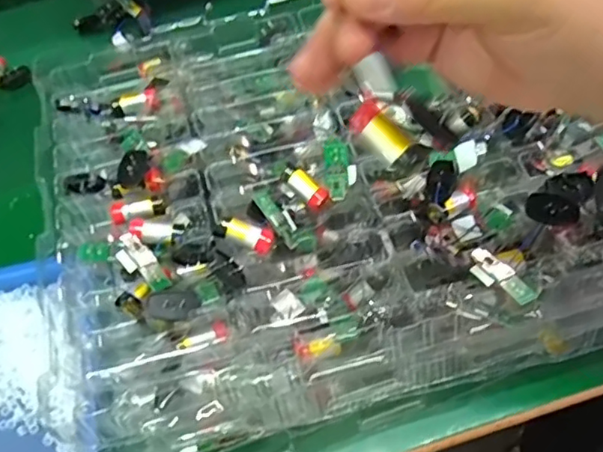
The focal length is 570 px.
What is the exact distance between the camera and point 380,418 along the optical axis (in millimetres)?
415

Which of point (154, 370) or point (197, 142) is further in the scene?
point (197, 142)

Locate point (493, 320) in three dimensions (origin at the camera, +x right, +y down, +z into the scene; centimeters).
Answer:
(12.0, 5.9, 35.2)

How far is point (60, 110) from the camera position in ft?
1.459

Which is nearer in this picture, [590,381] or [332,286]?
[332,286]

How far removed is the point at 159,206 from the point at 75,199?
0.205ft

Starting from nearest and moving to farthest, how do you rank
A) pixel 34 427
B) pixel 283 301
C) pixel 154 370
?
1. pixel 154 370
2. pixel 283 301
3. pixel 34 427

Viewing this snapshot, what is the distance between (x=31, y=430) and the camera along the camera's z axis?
1.425 feet

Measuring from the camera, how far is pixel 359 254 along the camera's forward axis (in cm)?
38.6

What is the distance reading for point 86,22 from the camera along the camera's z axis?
68.8 cm

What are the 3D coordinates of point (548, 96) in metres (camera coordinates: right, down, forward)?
(0.104, -0.054, 0.237)

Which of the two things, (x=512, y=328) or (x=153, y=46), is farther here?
(x=153, y=46)

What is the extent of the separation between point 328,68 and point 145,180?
244 mm

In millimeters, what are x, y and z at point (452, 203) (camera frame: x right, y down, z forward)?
(102, -15, 382)

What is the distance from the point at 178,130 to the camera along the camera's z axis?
0.449 m

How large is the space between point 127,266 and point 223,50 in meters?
0.225

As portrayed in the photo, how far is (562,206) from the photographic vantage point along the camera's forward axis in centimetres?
34.8

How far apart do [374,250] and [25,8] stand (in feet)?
2.179

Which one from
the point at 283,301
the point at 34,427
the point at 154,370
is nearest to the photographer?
the point at 154,370

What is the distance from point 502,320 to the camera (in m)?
0.353

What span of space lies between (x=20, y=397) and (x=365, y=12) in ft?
1.329

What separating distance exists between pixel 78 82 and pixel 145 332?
23.9cm

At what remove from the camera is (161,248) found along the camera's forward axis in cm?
39.1
